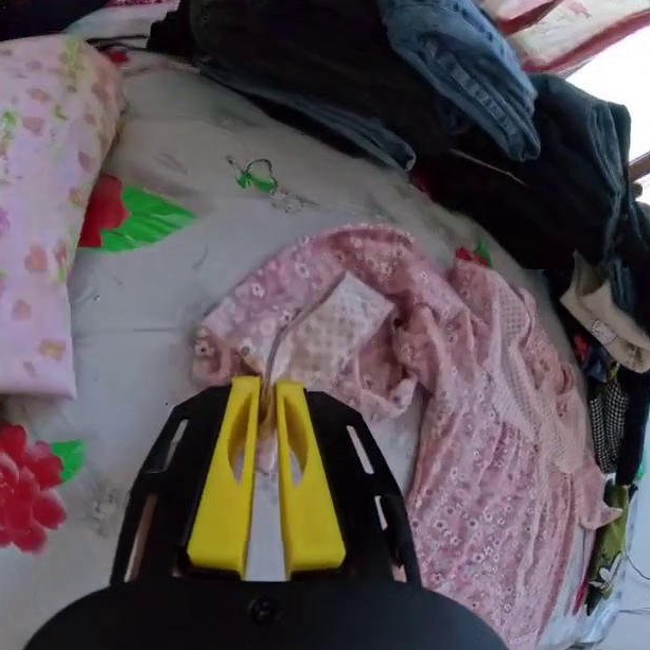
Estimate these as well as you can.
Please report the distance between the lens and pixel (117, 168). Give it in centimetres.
roughly 20.8 cm
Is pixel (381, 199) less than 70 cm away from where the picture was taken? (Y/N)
Y
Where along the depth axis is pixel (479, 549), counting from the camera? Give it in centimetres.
roughly 25.3 cm
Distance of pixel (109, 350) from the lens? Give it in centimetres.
roughly 16.6 cm
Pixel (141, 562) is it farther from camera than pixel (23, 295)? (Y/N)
N
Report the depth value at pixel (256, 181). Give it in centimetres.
roughly 27.7 cm
